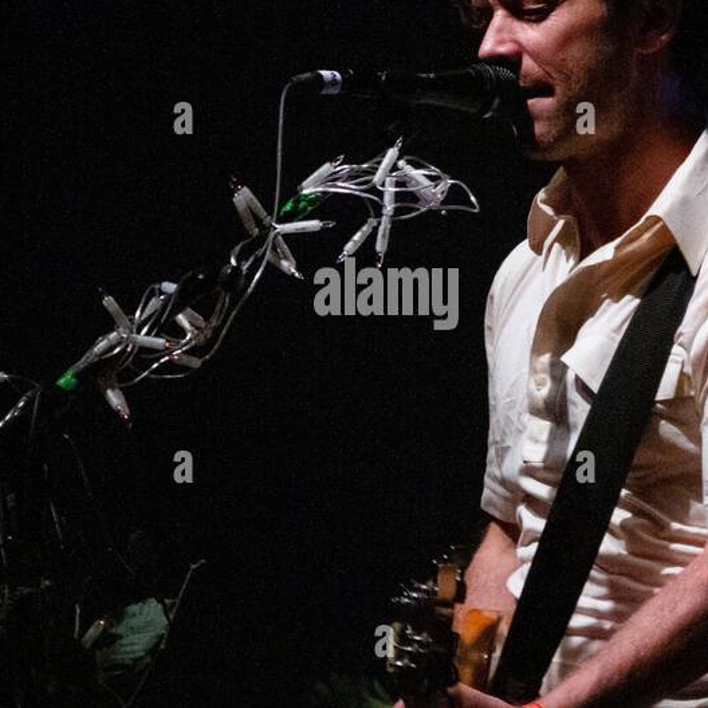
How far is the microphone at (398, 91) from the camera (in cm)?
296.3
